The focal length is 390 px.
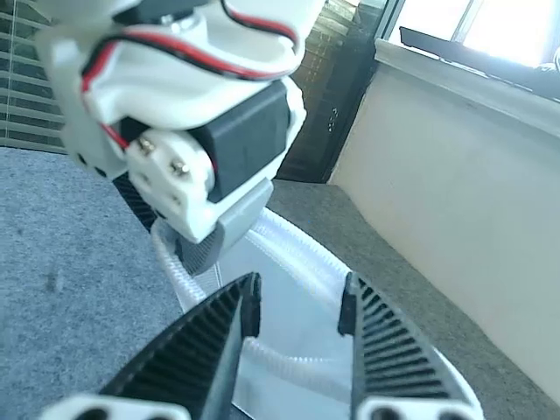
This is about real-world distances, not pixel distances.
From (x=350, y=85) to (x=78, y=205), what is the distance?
527mm

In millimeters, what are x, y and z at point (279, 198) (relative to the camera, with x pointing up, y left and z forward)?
(19, 18, 628)

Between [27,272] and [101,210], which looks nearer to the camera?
[27,272]

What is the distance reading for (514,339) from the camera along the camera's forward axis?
0.467 metres

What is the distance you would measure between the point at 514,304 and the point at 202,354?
0.482m

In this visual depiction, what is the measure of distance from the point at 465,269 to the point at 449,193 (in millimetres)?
106

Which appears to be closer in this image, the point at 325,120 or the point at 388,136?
the point at 388,136

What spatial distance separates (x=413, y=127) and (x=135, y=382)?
1.984 feet

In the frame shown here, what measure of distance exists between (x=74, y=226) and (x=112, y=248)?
0.049 meters

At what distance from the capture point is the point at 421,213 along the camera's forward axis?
59.1 centimetres

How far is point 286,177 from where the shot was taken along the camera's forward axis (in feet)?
2.467

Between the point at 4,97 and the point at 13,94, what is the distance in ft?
0.040

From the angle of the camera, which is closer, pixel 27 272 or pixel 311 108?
pixel 27 272

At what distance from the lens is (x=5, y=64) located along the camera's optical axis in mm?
518

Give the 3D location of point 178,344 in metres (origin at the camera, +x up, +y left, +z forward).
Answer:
(-0.031, 0.026, 0.093)

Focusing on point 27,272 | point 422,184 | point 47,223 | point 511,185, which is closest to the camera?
point 27,272

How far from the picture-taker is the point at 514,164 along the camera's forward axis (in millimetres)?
483

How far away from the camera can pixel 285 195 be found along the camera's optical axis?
0.646m

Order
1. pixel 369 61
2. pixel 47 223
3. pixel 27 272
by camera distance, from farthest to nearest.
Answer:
pixel 369 61 > pixel 47 223 > pixel 27 272

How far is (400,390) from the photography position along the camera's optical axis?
80mm

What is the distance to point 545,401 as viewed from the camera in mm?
418

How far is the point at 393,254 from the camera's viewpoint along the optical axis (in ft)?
1.955

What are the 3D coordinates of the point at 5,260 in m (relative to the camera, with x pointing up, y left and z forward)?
(-0.042, 0.241, 0.333)
